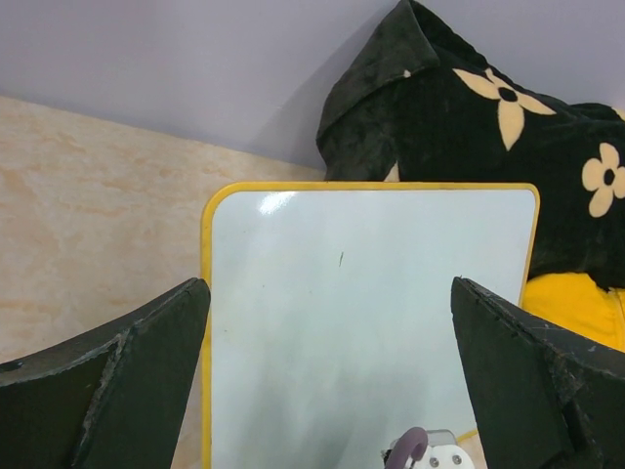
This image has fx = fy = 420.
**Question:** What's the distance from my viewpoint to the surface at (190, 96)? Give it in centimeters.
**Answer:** Roughly 63.3 cm.

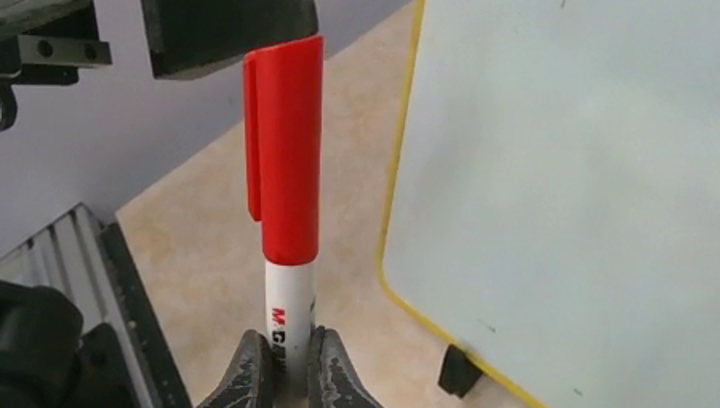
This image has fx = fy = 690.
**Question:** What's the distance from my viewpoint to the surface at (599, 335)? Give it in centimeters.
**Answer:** Roughly 36.2 cm.

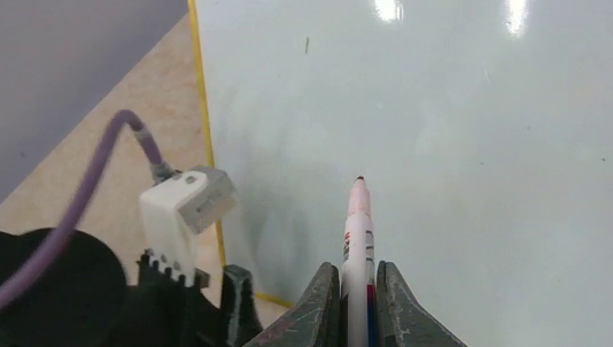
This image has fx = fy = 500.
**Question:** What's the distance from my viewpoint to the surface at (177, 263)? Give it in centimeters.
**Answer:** Roughly 32.3 cm.

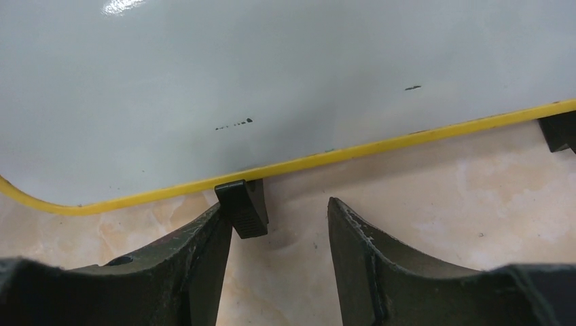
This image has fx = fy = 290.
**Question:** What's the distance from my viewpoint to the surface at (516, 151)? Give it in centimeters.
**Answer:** Roughly 14.6 cm.

